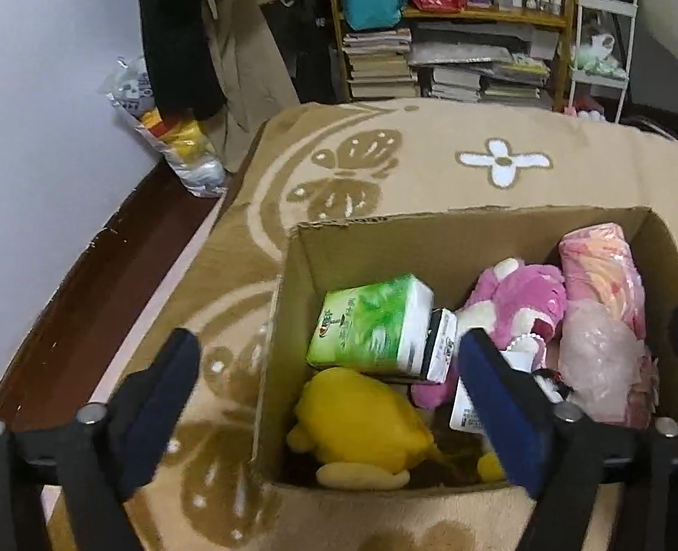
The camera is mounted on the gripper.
Question: Can you see whether the point at <54, 460> or the point at <31, 86> is farther from the camera?
Answer: The point at <31, 86>.

Question: I'd like to know which is nearer the camera: the point at <326, 535> or the point at <80, 244>.
Answer: The point at <326, 535>.

Question: If you stretched a string from the point at <80, 244> straight to the point at <602, 302>, how long would it be?
Answer: 115.5 cm.

Question: The point at <326, 535> from the point at <31, 86>, distance?
Answer: 104.3 cm.

Question: If I'm looking through this camera, how far away is the point at <404, 298>?
Answer: 22.0 cm.

Question: Please compare the point at <602, 302> and the point at <61, 252> and say which is nearer to the camera.
Answer: The point at <602, 302>.

Question: how far the point at <404, 298> from the point at <61, 252>
Answer: 102.0 cm.

